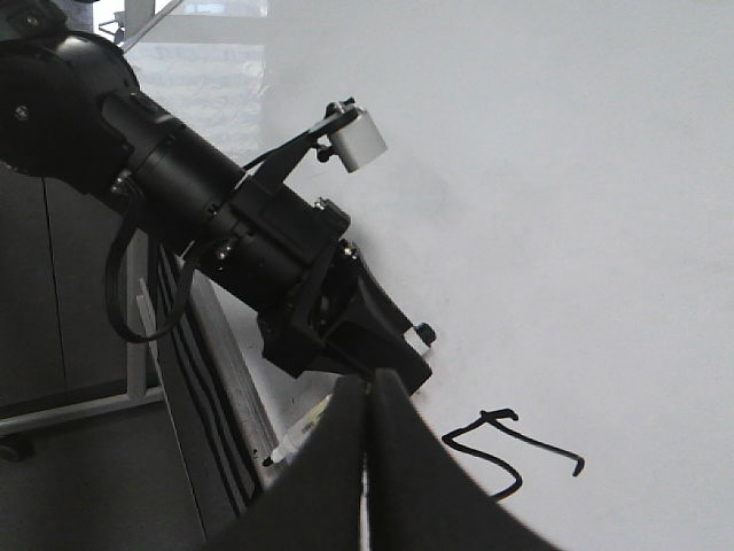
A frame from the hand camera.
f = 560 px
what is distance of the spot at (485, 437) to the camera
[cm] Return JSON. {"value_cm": 30.2}
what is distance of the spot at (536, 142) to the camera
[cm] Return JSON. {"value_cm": 36.9}
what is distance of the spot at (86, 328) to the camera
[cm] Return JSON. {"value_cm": 113.0}
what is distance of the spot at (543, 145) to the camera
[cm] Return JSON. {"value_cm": 36.5}
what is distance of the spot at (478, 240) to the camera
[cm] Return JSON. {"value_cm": 35.8}
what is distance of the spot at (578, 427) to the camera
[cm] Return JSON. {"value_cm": 28.2}
